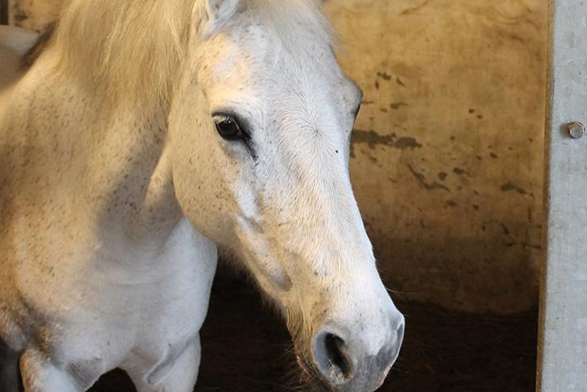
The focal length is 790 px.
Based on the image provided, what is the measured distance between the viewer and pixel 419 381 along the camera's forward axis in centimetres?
371

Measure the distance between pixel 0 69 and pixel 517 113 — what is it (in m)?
2.63

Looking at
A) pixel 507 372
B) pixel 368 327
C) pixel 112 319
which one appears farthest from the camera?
pixel 507 372

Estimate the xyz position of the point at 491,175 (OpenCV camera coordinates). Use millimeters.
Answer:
(1097, -113, 4329)

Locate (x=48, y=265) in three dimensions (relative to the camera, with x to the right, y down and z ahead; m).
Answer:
(-0.63, 0.18, 2.10)

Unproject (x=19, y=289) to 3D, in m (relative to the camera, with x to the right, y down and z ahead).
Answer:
(-0.72, 0.24, 2.16)

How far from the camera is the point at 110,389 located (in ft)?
12.6

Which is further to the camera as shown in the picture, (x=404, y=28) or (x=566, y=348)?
(x=404, y=28)

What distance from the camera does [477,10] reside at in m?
4.17

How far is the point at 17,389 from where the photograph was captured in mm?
3198

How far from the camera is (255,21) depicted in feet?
5.23

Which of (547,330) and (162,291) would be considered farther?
(162,291)

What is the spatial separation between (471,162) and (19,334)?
110 inches

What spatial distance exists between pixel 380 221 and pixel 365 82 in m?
0.82

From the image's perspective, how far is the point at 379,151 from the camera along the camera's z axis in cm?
455

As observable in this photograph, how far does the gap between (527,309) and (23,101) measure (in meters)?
3.08

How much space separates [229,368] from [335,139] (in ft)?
8.86

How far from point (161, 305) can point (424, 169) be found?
8.53ft

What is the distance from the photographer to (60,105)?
2118 mm

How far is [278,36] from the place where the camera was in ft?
5.17

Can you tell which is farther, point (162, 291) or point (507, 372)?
point (507, 372)

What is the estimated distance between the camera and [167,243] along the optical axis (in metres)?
2.11

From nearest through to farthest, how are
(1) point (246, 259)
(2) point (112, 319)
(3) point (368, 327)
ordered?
(3) point (368, 327), (1) point (246, 259), (2) point (112, 319)
